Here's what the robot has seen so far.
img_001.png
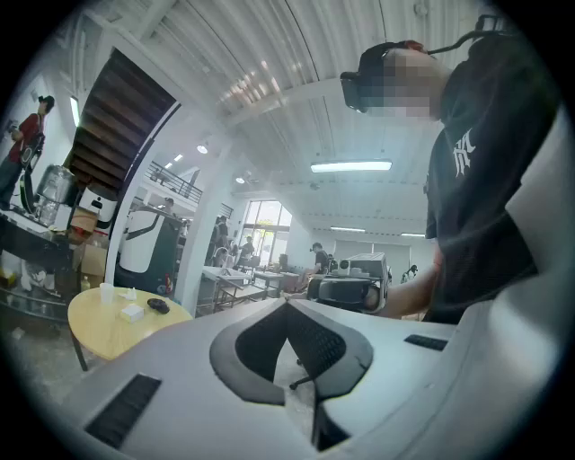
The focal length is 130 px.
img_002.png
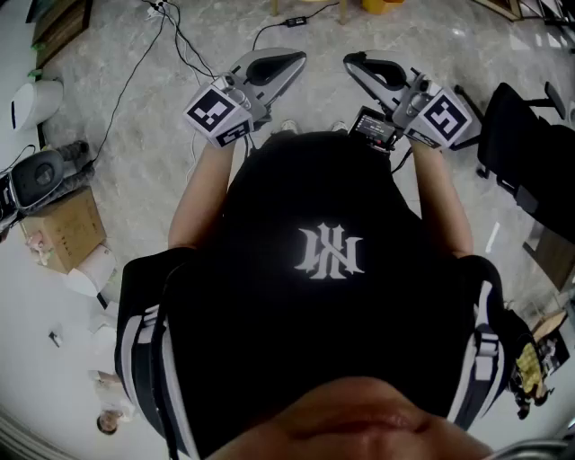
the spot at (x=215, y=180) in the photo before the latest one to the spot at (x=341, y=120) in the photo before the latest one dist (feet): 6
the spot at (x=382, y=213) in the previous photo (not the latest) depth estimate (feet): 11
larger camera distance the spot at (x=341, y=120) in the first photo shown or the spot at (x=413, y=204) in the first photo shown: spot at (x=413, y=204) in the first photo shown
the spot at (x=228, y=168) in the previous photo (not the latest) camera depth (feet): 6
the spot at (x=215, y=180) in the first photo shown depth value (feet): 5
